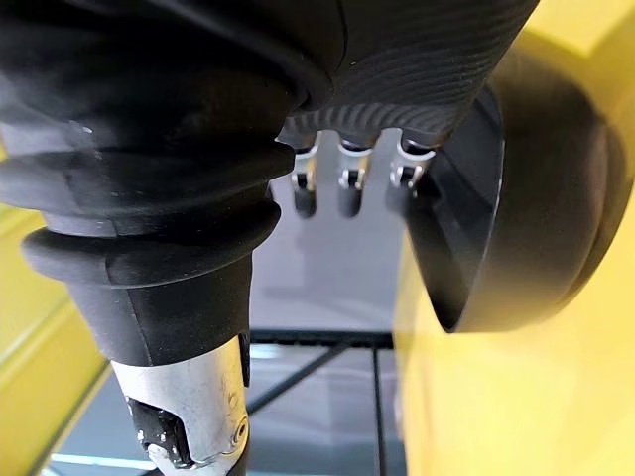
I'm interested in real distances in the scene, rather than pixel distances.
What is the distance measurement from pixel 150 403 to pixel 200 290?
38 millimetres

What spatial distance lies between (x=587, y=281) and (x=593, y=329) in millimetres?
26

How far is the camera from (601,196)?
0.14m

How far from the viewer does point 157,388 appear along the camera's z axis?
0.266 ft

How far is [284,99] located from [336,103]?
3.4 centimetres

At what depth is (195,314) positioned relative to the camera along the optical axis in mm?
74

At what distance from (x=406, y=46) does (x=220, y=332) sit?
8.5 centimetres

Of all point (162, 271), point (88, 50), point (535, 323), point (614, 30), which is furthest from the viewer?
point (535, 323)

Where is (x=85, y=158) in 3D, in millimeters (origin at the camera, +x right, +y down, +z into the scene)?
(-38, -15, 50)

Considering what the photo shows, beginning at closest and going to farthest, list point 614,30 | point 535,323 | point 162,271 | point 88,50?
point 88,50 → point 162,271 → point 614,30 → point 535,323

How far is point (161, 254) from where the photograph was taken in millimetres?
61

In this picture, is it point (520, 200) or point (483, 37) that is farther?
point (520, 200)

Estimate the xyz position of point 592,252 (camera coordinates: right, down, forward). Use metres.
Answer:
(0.147, 0.001, 0.156)

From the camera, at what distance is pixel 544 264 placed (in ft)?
0.49

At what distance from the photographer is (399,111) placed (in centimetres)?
9.6

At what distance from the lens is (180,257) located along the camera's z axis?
0.204 feet

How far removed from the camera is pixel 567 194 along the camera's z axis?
141 mm

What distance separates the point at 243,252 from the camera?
7.1 centimetres

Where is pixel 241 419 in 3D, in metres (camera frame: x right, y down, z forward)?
(-0.022, 0.055, 0.097)

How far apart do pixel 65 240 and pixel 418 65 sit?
91 millimetres

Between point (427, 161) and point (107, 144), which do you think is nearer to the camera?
point (107, 144)

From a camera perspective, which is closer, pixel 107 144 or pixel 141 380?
pixel 107 144
